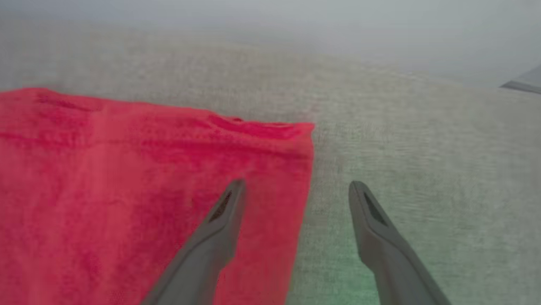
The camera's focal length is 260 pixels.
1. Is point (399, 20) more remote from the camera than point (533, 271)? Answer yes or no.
yes
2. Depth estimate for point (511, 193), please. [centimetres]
17.6 centimeters, roughly.
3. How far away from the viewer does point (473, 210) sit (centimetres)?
Looks like 16.7 centimeters.
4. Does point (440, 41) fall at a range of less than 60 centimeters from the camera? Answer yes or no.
yes
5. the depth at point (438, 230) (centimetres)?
I'd estimate 15.9 centimeters.
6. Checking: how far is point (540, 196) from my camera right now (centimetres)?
Maybe 17.9 centimeters.
